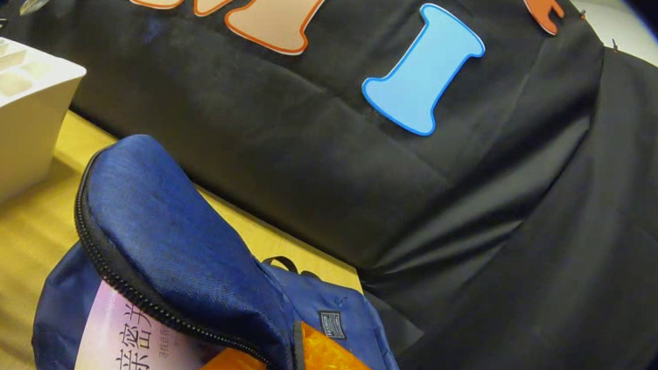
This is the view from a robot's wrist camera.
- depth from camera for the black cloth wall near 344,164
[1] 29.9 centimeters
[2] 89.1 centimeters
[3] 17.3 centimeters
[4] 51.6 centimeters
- 4
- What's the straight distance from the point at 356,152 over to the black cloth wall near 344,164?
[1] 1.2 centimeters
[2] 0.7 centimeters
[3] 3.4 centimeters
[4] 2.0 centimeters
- 3
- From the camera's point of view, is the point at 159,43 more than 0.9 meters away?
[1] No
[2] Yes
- 1
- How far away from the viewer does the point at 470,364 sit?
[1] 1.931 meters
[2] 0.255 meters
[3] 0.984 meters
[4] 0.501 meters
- 4
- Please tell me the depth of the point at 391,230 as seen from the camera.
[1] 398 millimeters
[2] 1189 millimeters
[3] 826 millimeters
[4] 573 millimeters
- 4
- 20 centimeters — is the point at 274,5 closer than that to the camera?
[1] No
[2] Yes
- 1
